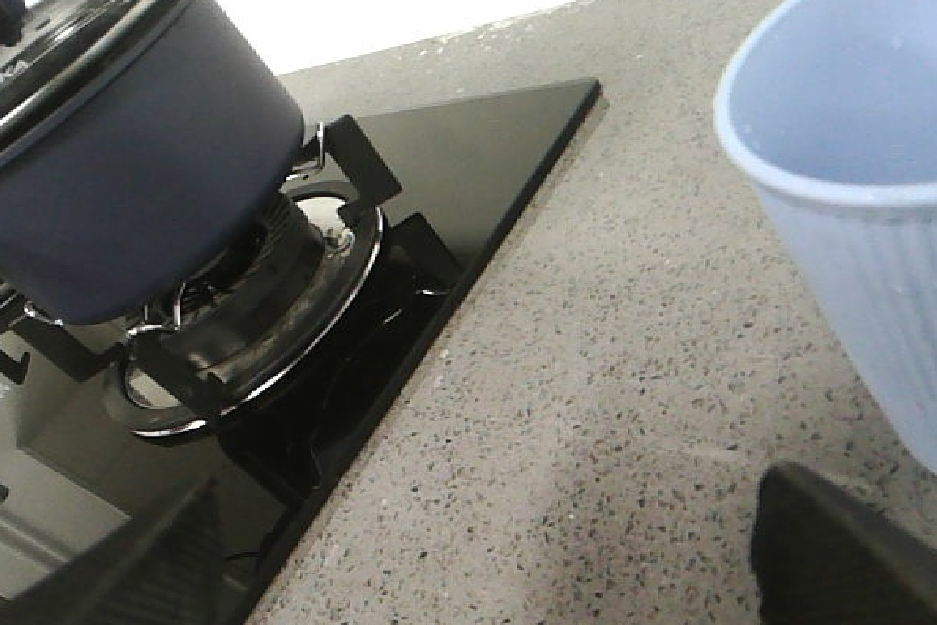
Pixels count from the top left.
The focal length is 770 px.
What left-right and up-down translation of the end effector aligns it with the metal-rimmed lid at (26, 81), leaving depth alone?
16.3 cm to the left, 5.2 cm up
Determine the axial distance between the fingertips and the metal-rimmed lid at (26, 81).
19.1 cm
What's the left/right, up/down, in/out move that gets the jaws onto the pot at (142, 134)?
12.9 cm to the left, 3.2 cm up, 20.1 cm forward
